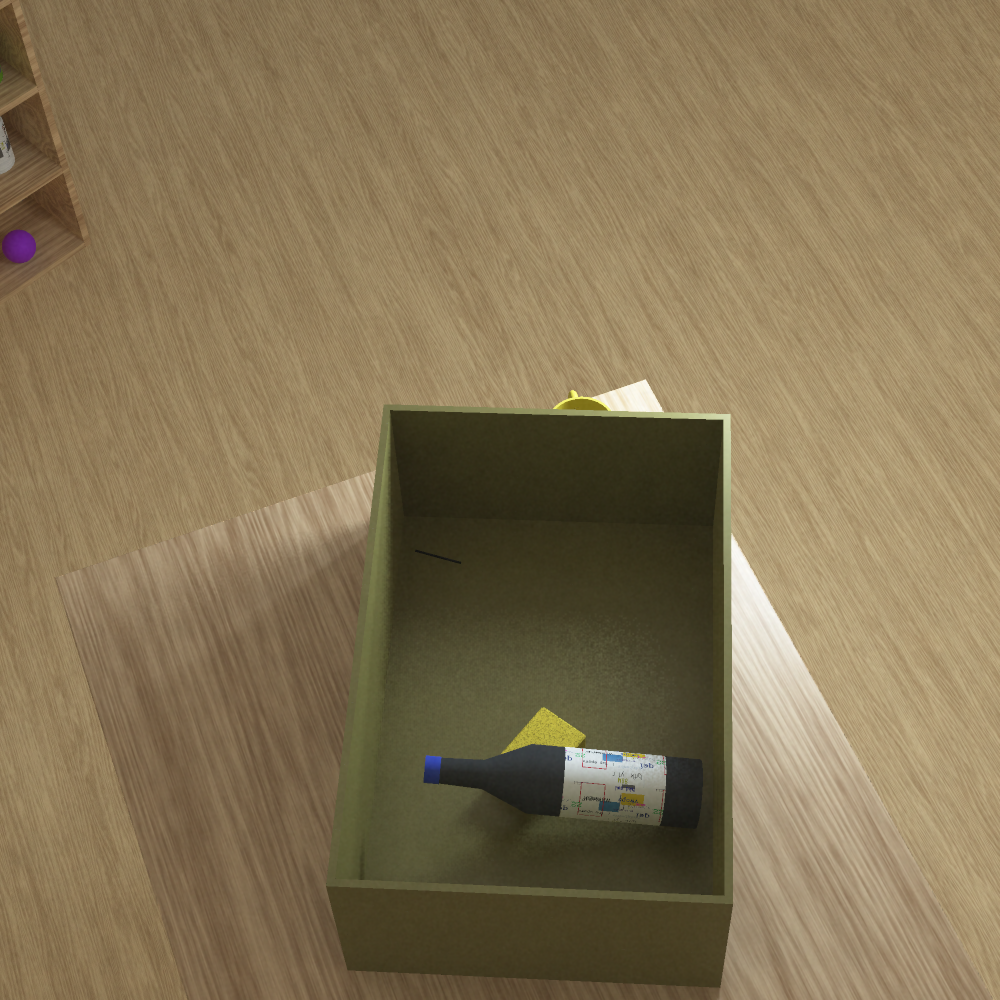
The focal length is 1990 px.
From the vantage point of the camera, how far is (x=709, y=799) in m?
2.243

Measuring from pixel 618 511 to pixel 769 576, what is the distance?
3.721 feet

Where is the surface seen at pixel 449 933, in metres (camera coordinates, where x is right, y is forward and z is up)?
(-0.052, 2.043, -0.445)

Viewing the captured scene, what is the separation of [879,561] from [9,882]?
158.4cm

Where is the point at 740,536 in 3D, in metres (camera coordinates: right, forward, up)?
(0.431, 3.569, -0.065)

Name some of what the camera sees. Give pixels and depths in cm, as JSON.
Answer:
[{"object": "bottle", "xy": [583, 783], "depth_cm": 214.5}]

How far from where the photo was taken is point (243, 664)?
7.767 feet

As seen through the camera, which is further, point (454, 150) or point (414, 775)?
point (454, 150)

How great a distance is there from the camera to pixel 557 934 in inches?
79.84

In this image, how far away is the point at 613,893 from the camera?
1950 mm

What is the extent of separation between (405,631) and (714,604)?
0.369 m

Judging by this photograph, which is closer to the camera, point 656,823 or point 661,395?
point 656,823

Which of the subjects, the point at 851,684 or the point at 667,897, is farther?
the point at 851,684

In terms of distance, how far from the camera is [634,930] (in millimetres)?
2007

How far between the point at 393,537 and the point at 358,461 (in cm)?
133.2

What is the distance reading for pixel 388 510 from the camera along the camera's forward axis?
2.315 meters

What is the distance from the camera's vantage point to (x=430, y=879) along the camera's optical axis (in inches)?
86.55

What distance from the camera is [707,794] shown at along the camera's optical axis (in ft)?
7.369
